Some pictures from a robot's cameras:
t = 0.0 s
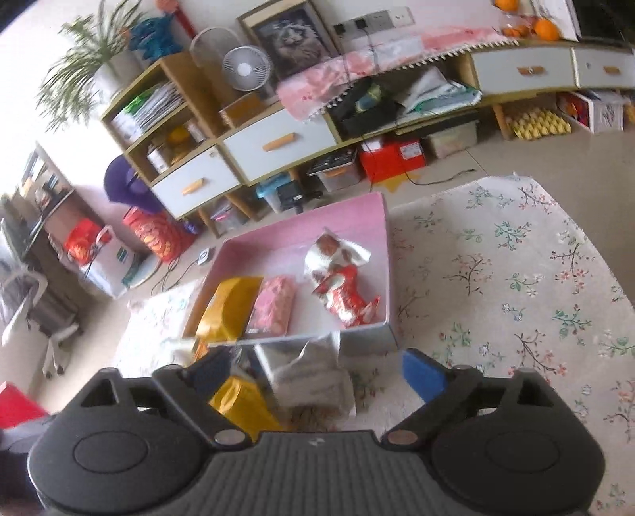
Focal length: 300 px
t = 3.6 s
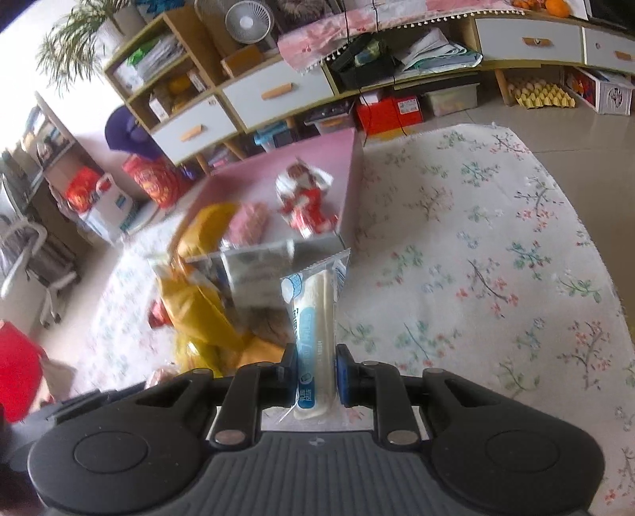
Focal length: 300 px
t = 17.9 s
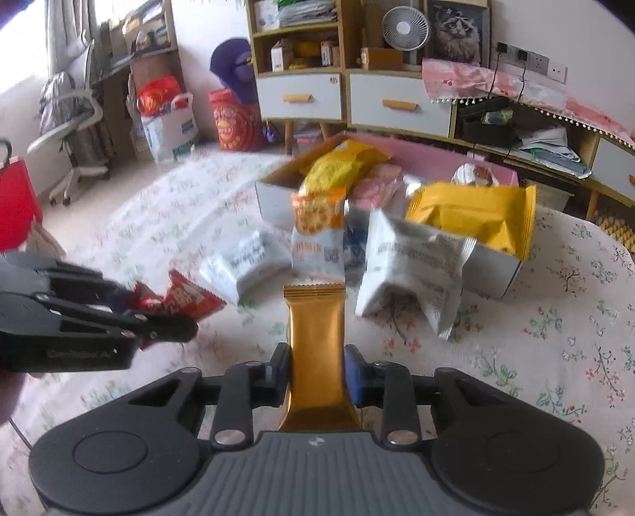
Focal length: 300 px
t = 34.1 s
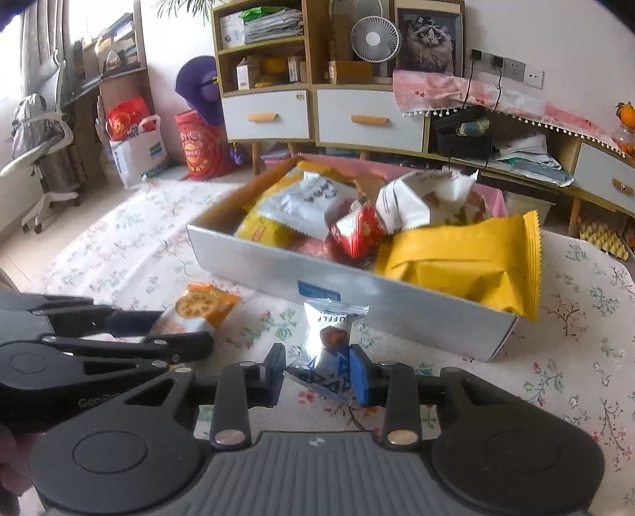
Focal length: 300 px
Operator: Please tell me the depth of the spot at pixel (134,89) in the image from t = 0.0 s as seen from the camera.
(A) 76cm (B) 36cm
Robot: A
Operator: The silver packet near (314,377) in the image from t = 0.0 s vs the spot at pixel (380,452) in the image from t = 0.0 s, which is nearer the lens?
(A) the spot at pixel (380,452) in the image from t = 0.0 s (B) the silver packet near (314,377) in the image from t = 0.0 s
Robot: A
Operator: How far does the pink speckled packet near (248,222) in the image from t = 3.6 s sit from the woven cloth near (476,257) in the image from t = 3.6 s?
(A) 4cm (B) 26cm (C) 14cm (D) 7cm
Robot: B
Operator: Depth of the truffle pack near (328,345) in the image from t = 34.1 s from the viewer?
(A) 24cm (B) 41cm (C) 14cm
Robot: C
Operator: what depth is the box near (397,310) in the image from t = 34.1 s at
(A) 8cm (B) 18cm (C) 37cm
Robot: B
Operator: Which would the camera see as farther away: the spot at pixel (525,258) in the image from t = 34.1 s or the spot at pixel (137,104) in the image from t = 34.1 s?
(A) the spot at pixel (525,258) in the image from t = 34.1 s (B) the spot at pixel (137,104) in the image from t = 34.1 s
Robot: B
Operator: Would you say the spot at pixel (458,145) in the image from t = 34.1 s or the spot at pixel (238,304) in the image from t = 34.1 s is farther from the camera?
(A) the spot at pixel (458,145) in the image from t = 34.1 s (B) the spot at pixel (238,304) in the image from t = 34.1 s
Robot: A
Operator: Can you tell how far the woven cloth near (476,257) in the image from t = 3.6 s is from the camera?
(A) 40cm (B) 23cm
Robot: B
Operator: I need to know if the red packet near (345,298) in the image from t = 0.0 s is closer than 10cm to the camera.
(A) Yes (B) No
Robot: B
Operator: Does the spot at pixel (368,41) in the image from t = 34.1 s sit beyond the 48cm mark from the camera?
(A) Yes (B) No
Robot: A
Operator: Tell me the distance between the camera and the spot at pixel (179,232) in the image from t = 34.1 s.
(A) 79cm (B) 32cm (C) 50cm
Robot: B
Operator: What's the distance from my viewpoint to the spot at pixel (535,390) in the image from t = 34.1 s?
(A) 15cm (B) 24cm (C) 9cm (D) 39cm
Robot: A
